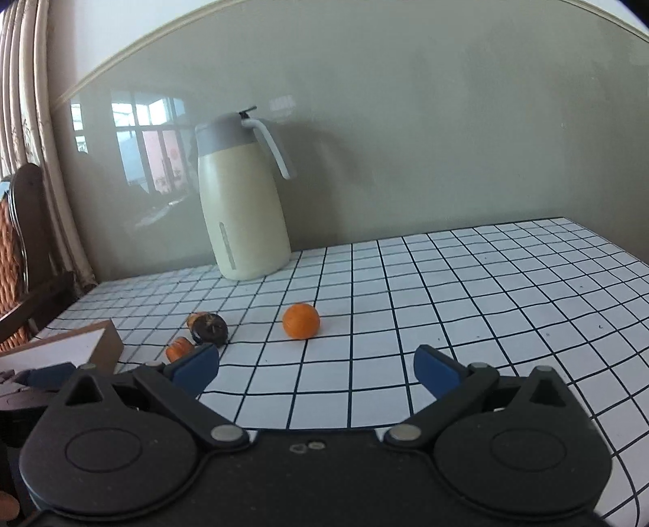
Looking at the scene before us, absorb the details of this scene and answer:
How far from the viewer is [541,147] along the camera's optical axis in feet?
1.480

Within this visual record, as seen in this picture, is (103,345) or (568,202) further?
(568,202)

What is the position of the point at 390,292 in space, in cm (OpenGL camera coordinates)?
(8.9, -2.1, -36.9)

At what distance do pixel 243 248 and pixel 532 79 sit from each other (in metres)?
0.655

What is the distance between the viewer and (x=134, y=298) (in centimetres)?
50.9

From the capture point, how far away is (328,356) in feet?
0.923

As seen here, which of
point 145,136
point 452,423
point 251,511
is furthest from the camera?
point 145,136

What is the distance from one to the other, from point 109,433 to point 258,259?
0.434 metres

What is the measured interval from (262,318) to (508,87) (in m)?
0.608

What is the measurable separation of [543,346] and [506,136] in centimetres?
44.4

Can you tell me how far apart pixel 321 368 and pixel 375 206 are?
14.61 inches

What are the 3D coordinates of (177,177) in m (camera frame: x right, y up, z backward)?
(-0.297, 0.208, -0.570)

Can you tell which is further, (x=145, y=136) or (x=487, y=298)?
(x=145, y=136)

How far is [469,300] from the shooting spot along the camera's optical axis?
31.3 cm

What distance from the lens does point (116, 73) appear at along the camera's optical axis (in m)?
0.475

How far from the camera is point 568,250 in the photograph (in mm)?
354

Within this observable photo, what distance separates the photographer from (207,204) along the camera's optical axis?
452mm

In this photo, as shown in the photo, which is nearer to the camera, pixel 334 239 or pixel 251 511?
pixel 251 511

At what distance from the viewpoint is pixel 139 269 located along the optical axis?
672mm

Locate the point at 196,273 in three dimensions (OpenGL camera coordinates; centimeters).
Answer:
(-24.2, 0.5, -57.0)

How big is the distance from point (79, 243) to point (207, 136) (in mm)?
560

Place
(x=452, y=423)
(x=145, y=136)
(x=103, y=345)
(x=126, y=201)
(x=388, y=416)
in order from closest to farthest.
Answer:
1. (x=452, y=423)
2. (x=388, y=416)
3. (x=103, y=345)
4. (x=145, y=136)
5. (x=126, y=201)

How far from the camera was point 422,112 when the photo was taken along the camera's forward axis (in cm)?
47.0
